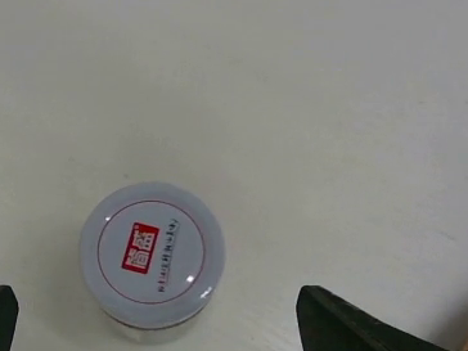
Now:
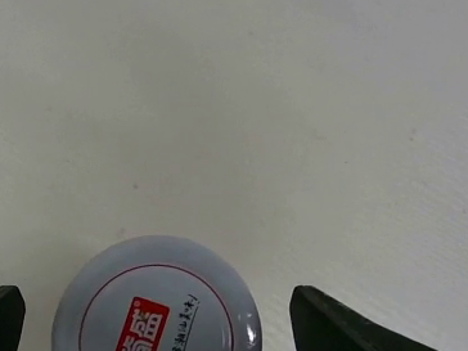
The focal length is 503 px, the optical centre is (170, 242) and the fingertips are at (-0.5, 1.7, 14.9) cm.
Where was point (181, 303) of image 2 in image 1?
[167, 225]
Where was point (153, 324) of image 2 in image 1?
[148, 240]
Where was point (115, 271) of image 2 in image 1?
[120, 206]
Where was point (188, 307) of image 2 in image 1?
[172, 227]
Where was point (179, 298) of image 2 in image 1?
[165, 222]
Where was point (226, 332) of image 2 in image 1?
[199, 243]
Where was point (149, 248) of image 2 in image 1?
[143, 190]
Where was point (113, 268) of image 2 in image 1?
[119, 204]
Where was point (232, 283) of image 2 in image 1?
[201, 212]
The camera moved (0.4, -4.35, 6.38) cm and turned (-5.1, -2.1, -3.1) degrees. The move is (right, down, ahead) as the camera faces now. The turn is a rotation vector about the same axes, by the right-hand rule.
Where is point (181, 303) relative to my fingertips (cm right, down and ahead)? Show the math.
In image 1: (167, 225)
Lens distortion: small
Without the rotation = (167, 225) rotated by (5.1, 2.1, 3.1) degrees = (188, 180)
Disparity in y = 180 - 303 = -123 px
Pixels from centre = 180 - 242 = -62 px
Depth = (focal length * move down - pixels from centre * move ahead) / disparity = (503 * (-4.35) - (-62) * 6.38) / (-123) = (-2188.05 - (-395.56)) / (-123) = -1792.49 / (-123) = 14.6 cm
Right of the camera = (x - centre x) * depth / focal length = (181 - 170) * 14.6 / 503 = 0.3 cm
Down from the camera = (y - centre y) * depth / focal length = (303 - 242) * 14.6 / 503 = 1.8 cm
From the fingertips = (right, down, depth) - fingertips = (0.3, 1.8, 14.6) - (-0.5, 1.7, 14.9) = (0.8, 0.1, -0.3) cm
Between the fingers? yes
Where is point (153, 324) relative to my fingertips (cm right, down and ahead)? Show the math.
In image 1: (148, 240)
Lens distortion: small
Without the rotation = (148, 240) rotated by (5.1, 2.1, 3.1) degrees = (168, 194)
Disparity in y = 194 - 324 = -130 px
Pixels from centre = 194 - 242 = -48 px
Depth = (focal length * move down - pixels from centre * move ahead) / disparity = (503 * (-4.35) - (-48) * 6.38) / (-130) = (-2188.05 - (-306.24)) / (-130) = -1881.81 / (-130) = 14.5 cm
Right of the camera = (x - centre x) * depth / focal length = (153 - 170) * 14.5 / 503 = -0.5 cm
Down from the camera = (y - centre y) * depth / focal length = (324 - 242) * 14.5 / 503 = 2.4 cm
From the fingertips = (right, down, depth) - fingertips = (-0.5, 2.4, 14.5) - (-0.5, 1.7, 14.9) = (0.0, 0.7, -0.4) cm
Between the fingers? yes
